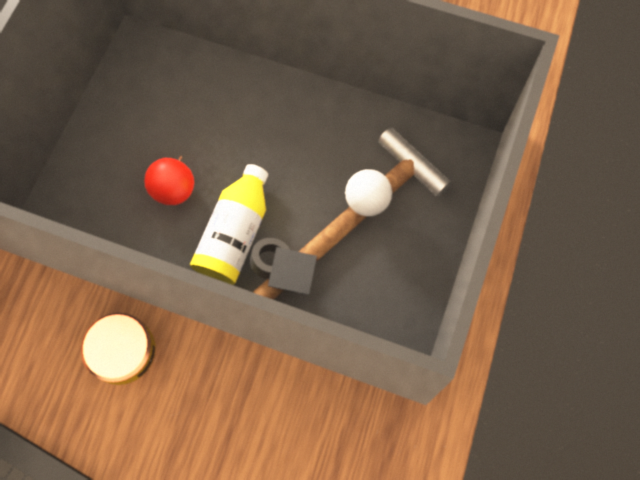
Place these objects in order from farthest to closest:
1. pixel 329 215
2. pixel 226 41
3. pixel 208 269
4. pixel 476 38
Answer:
1. pixel 226 41
2. pixel 329 215
3. pixel 208 269
4. pixel 476 38

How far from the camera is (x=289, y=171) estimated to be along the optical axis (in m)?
1.001

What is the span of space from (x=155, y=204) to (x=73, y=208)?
0.110 meters

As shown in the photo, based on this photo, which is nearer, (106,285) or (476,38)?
(476,38)

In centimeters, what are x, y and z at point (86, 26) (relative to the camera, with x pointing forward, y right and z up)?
(99.5, -31.5, 28.8)

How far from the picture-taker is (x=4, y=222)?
78.3 centimetres

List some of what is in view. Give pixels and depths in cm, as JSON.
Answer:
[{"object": "can", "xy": [118, 348], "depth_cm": 89.3}, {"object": "ball", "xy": [368, 193], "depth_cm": 90.1}]

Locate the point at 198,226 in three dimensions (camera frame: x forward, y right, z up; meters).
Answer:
(0.977, -0.161, 0.018)

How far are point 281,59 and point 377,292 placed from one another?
0.363 m

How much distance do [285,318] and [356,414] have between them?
0.788 feet

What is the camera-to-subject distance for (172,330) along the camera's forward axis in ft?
3.067

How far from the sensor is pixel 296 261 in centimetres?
90.4

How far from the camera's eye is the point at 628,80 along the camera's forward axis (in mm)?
1790

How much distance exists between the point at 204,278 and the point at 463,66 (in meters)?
0.424

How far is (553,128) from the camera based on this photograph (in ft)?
5.746

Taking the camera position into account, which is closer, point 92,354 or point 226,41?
point 92,354

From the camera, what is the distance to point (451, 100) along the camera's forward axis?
38.80 inches

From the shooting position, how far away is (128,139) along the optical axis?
1.021m
